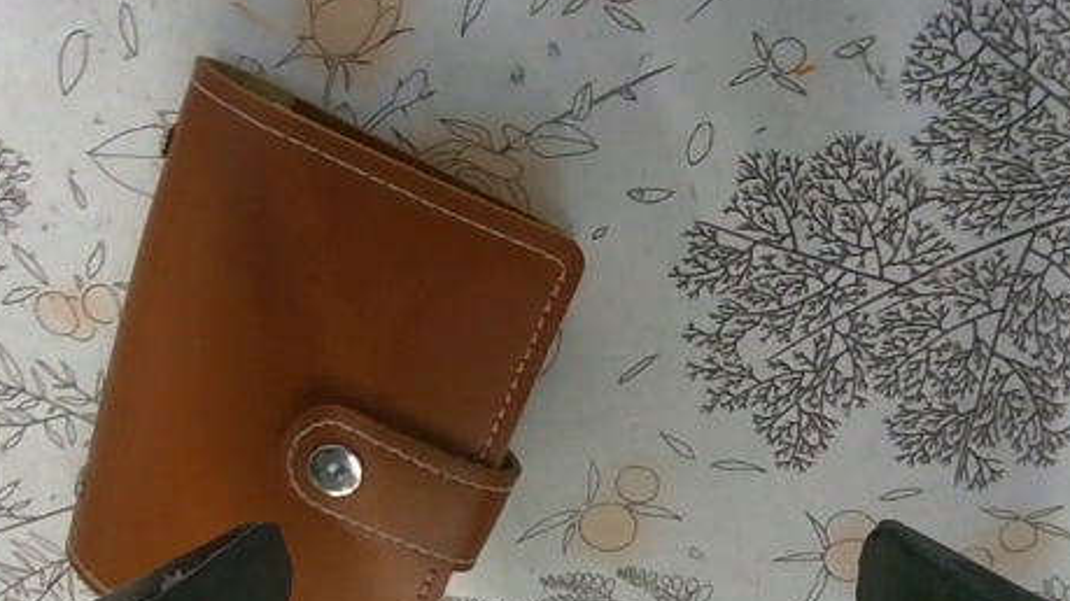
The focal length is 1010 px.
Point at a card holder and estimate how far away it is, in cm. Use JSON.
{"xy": [348, 294], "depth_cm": 16.9}
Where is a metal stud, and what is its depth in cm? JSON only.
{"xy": [334, 462], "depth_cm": 17.5}
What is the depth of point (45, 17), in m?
0.184
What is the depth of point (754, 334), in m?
0.183
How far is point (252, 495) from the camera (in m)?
0.183
